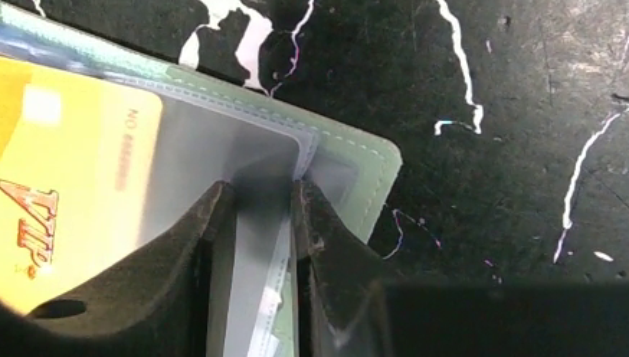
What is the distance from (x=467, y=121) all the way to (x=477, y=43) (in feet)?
0.06

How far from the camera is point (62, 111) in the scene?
14.7 cm

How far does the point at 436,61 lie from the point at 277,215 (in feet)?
0.18

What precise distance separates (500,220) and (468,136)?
0.02 metres

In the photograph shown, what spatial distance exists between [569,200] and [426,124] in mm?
37

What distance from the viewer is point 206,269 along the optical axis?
11.0 cm

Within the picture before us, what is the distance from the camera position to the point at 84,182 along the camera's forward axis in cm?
15.7

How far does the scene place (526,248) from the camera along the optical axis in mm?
152

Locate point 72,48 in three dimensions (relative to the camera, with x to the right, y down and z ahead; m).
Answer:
(-0.058, -0.031, 0.144)

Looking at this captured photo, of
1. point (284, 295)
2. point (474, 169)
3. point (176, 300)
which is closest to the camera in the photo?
point (176, 300)

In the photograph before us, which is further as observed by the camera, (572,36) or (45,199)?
(45,199)

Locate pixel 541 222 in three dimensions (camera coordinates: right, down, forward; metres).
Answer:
(0.052, 0.010, 0.147)

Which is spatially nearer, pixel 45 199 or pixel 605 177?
pixel 605 177

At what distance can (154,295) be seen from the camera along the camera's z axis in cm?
8.0

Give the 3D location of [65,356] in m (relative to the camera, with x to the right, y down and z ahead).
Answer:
(-0.018, 0.013, 0.046)

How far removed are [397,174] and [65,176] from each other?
3.26 inches

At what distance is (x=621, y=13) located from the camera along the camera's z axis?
0.12 m

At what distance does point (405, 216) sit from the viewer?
15.4cm

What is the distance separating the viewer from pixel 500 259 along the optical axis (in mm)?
155

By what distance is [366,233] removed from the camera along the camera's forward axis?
0.518ft

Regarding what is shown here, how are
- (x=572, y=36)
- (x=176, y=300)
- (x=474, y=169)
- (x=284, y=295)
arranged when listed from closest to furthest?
1. (x=176, y=300)
2. (x=572, y=36)
3. (x=474, y=169)
4. (x=284, y=295)

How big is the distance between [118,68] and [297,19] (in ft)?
0.15

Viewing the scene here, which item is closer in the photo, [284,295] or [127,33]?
[127,33]
